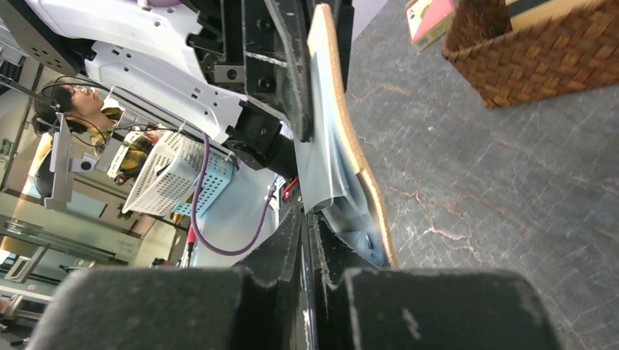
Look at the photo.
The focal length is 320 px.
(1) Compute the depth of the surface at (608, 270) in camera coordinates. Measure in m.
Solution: 0.185 m
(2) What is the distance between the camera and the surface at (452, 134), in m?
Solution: 0.325 m
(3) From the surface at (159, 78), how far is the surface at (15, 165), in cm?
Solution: 479.3 cm
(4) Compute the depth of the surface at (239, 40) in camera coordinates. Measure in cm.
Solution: 18.1 cm
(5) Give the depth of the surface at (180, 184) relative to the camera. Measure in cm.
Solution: 82.2 cm
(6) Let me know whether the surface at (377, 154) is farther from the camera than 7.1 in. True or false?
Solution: True
